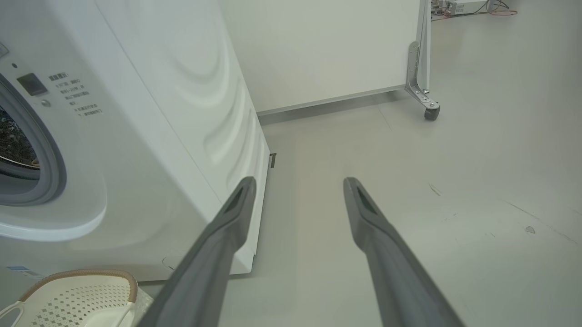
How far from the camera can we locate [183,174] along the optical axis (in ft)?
1.068

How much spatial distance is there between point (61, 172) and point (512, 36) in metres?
2.171

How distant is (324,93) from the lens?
0.976 meters

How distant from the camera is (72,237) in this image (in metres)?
0.411

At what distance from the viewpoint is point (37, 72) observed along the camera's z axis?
0.690 feet

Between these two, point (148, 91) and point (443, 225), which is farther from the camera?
point (443, 225)

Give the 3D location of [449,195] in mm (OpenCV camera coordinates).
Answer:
(421, 36, 574)

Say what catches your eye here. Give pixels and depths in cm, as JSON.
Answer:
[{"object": "white wheeled panel", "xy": [318, 50], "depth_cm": 86.1}]

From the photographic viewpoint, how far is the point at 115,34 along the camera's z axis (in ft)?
0.780

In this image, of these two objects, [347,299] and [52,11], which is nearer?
[52,11]

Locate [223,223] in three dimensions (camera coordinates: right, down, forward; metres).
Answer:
(-0.024, 0.016, 0.084)

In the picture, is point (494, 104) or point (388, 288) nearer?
point (388, 288)

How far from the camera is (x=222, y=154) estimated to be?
459 millimetres

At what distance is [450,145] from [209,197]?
749 millimetres

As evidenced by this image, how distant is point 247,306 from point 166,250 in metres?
0.212

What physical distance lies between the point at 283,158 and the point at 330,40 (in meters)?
0.482

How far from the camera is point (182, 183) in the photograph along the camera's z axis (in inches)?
12.62

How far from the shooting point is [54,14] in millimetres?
181
